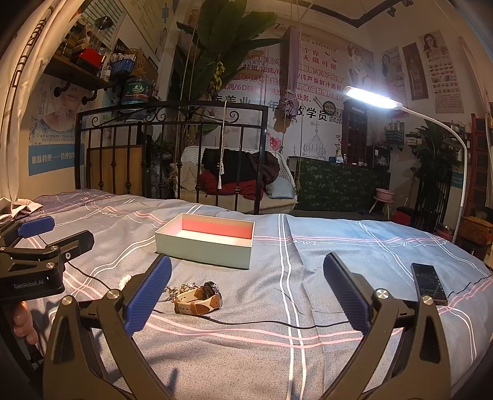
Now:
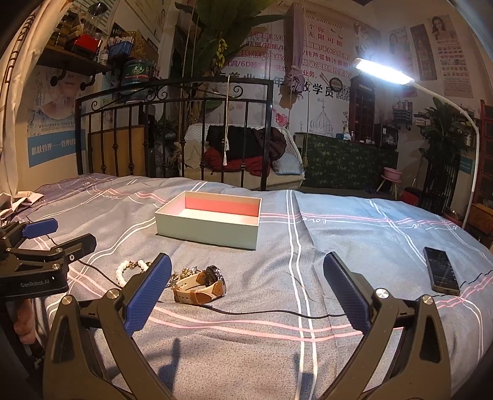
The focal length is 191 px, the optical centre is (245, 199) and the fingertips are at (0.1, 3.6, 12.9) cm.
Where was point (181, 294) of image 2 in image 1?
[181, 306]
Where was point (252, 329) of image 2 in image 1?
[246, 336]
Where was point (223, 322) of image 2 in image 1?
[220, 330]
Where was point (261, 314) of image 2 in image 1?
[254, 323]
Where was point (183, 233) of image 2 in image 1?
[181, 252]
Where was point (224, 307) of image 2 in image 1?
[221, 318]
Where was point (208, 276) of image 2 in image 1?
[205, 291]
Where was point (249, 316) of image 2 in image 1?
[243, 326]
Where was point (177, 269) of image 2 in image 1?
[176, 284]
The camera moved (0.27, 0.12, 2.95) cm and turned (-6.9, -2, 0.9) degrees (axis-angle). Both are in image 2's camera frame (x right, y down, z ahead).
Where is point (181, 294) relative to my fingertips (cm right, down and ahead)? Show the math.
Match in image 1: (181, 306)
Lens distortion: too large to triangulate
Depth by eye ~ 18.1 cm
Right of the camera ~ -7.0 cm
Down from the camera ~ 10.5 cm
Offset = (right, down, depth) - fingertips = (-7.0, 10.5, 18.1) - (0.1, 3.6, 12.9) = (-7.1, 6.9, 5.2) cm
Between the fingers? no
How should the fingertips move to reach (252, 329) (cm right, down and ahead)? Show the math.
Match in image 1: (246, 336)
Lens distortion: too large to triangulate
Depth by eye ~ 14.8 cm
Right of the camera ~ 0.6 cm
Down from the camera ~ 12.2 cm
Offset = (right, down, depth) - fingertips = (0.6, 12.2, 14.8) - (0.1, 3.6, 12.9) = (0.5, 8.6, 1.9) cm
Between the fingers? no
